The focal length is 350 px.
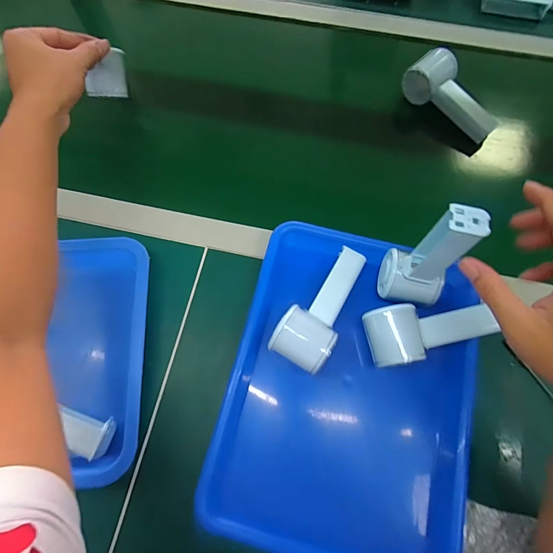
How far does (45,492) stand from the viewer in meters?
0.197

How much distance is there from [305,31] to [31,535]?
894 mm

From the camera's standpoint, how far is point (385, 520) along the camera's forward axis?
35.2cm

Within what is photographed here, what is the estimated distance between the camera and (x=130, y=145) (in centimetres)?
83.3

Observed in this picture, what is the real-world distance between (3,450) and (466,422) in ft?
1.281

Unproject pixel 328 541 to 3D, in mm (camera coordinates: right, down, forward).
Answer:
(53, 271, 352)

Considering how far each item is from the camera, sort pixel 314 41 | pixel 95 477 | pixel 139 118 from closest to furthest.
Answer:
pixel 95 477 → pixel 314 41 → pixel 139 118

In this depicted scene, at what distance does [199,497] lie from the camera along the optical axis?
332mm

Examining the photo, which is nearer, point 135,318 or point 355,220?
point 135,318

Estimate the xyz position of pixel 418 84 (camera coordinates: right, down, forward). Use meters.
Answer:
(0.213, -0.290, 0.520)

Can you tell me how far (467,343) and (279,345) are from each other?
204mm

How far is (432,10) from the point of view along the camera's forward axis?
0.666 meters

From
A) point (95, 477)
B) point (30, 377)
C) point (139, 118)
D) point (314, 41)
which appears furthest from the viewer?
point (139, 118)

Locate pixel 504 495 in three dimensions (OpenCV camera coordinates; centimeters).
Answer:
(23.7, 22.7, 35.8)

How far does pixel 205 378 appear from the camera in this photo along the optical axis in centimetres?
40.4

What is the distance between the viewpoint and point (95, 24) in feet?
2.273

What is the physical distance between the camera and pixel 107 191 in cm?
81.2

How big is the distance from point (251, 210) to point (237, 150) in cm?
15.7

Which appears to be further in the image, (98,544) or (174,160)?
(174,160)

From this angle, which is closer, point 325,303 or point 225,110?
point 325,303

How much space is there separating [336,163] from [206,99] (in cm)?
35.8

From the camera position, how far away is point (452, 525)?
32.4 centimetres

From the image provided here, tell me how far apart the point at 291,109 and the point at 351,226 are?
0.317m
